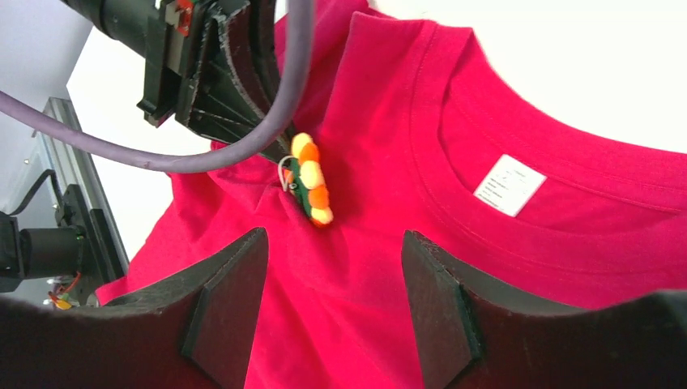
> Move the white label, not the camera: which way, horizontally, gets it centred in the image?
Left
> To get the white label to the red cloth @ (413, 117), which way does it have to go in the frame: down or up?
Up
> Does the white label span less than 4.9 cm in width?
Yep
